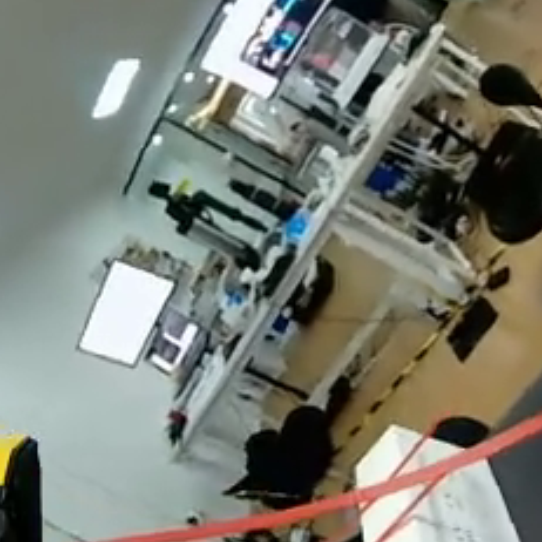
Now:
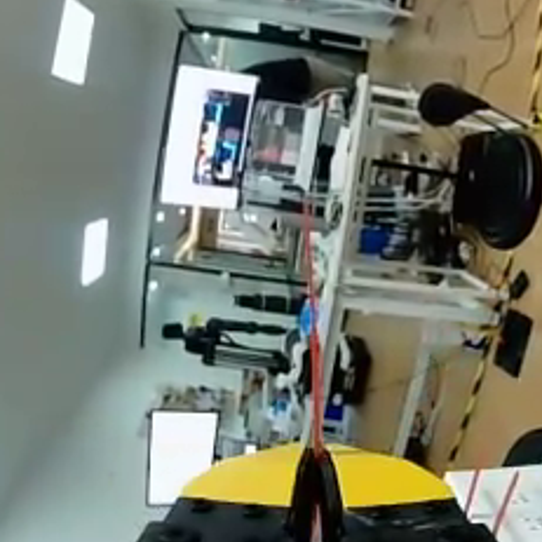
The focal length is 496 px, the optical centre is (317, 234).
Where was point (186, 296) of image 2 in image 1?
[184, 161]
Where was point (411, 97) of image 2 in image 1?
[473, 63]
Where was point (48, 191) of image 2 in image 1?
[94, 16]
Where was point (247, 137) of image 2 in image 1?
[307, 36]
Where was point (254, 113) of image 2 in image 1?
[322, 17]
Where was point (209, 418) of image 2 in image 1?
[164, 285]
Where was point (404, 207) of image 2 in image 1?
[422, 160]
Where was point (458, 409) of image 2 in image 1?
[395, 367]
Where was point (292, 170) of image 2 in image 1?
[335, 83]
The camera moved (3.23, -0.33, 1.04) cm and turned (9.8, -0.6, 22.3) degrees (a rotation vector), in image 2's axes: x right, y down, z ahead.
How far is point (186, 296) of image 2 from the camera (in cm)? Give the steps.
In image 1: (184, 161)
Lens distortion: small
Corrected for the turn = (184, 161) rotated by (-9.8, 0.6, -22.3) degrees = (188, 299)
Disparity in y = 299 − 296 = 3 px, too small to triangulate
Depth ≈ 581.7 cm
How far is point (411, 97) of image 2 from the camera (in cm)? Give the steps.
In image 1: (473, 63)
Lens distortion: too large to triangulate
Depth ≈ 175.1 cm
